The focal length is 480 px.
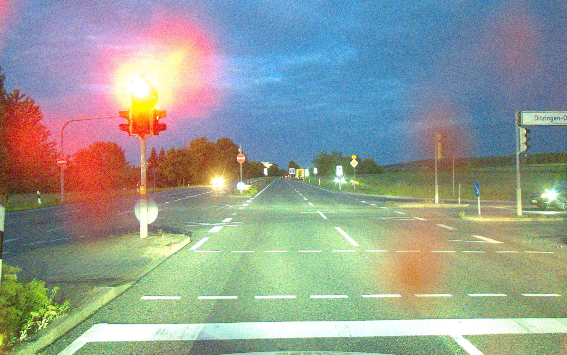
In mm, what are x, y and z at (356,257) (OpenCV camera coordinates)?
(1289, 1491, 8988)

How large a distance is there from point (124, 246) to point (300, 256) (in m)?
3.57

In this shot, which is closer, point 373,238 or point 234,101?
point 373,238

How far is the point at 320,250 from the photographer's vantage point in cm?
999

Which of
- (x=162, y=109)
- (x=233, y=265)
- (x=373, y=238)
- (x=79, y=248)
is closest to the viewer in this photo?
(x=233, y=265)

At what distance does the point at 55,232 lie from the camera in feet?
45.2

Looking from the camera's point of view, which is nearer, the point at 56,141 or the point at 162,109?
the point at 162,109

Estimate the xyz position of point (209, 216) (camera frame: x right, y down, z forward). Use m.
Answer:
(-3.02, 1.54, 18.23)

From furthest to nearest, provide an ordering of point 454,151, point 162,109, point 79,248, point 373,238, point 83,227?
point 454,151, point 83,227, point 373,238, point 162,109, point 79,248

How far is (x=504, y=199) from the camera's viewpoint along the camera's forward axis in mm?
30443

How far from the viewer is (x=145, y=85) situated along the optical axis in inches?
407

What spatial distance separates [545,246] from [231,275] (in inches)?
301

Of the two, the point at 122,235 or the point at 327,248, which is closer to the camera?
the point at 327,248

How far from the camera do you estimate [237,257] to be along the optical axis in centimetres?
903

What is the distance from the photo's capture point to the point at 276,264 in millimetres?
8376

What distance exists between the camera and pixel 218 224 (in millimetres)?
15428

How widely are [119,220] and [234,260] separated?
10.4m

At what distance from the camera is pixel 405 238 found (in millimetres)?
11867

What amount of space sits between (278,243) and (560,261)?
568 centimetres

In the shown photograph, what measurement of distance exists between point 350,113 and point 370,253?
36805 millimetres

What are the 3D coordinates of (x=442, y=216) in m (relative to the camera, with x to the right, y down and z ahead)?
(6.07, 1.58, 18.79)

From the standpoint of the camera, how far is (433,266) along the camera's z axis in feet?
27.1

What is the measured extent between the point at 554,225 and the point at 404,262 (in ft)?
31.3
